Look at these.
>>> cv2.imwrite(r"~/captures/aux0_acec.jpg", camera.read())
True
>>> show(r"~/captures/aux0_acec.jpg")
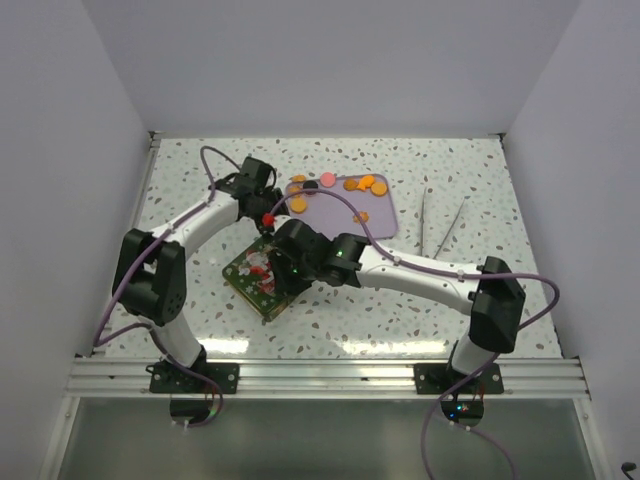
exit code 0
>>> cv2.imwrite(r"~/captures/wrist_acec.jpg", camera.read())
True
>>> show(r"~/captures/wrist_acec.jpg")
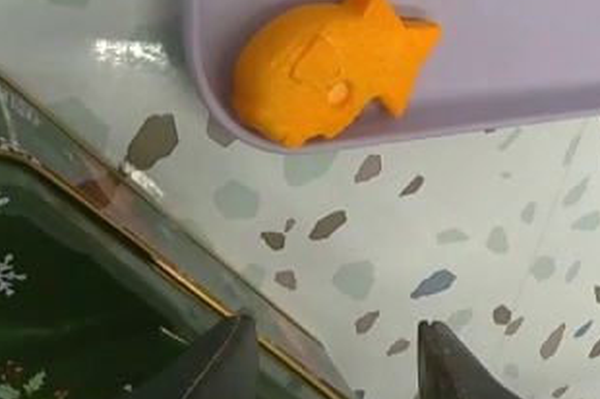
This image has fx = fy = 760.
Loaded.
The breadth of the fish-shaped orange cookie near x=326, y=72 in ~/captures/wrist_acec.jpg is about 0.035 metres.
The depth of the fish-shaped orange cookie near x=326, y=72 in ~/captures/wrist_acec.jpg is 0.189 metres.
